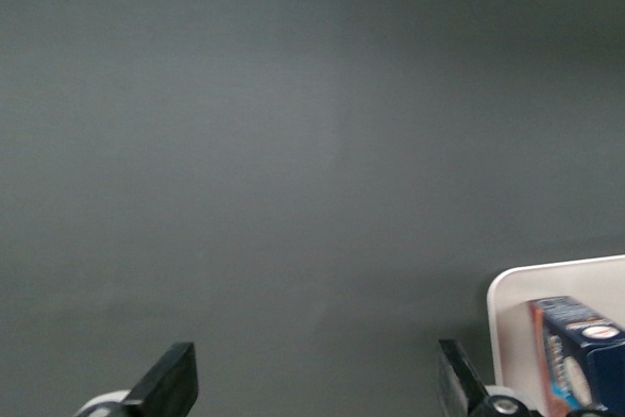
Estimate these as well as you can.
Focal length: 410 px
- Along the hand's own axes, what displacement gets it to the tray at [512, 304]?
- right 19.8cm; down 9.8cm; forward 27.0cm
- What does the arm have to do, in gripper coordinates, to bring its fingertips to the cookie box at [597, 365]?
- right 21.7cm; down 9.9cm; forward 14.8cm
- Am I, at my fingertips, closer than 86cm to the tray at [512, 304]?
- yep
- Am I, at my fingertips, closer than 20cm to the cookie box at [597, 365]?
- nope
